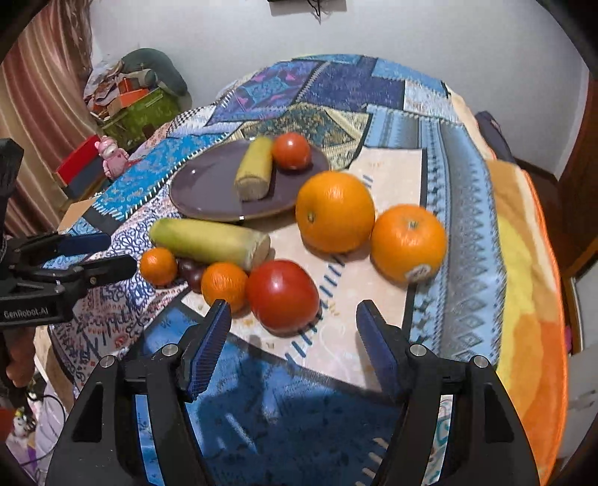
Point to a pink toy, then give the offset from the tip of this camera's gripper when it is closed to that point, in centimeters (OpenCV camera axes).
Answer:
[110,153], offset (-76.8, -43.5, 56.4)

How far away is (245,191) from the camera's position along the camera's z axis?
22.7cm

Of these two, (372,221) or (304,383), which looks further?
(372,221)

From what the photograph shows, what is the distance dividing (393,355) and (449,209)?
0.595 ft

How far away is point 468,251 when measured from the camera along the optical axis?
0.159 meters

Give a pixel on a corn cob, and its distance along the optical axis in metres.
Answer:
(255, 168), 0.223 metres

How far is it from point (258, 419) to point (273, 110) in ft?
1.561

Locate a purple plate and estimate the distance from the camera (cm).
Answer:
(202, 191), 25.7 cm

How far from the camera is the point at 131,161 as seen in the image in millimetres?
775

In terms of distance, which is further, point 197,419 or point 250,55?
point 250,55

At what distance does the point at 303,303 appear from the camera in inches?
5.45

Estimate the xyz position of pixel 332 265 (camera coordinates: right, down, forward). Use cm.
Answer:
(3.3, 1.5, 18.7)

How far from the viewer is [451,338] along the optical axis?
0.128 meters

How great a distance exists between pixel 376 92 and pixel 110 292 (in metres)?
0.539

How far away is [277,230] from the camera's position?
215 mm

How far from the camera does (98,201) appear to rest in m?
0.304

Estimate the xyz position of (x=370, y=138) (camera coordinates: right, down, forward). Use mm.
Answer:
(120, -167, 311)

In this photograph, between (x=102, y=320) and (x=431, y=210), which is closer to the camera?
(x=102, y=320)

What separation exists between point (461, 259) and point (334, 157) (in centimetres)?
20.8

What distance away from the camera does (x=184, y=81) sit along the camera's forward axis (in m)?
1.150

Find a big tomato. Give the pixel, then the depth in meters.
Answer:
(283, 296), 0.137 meters
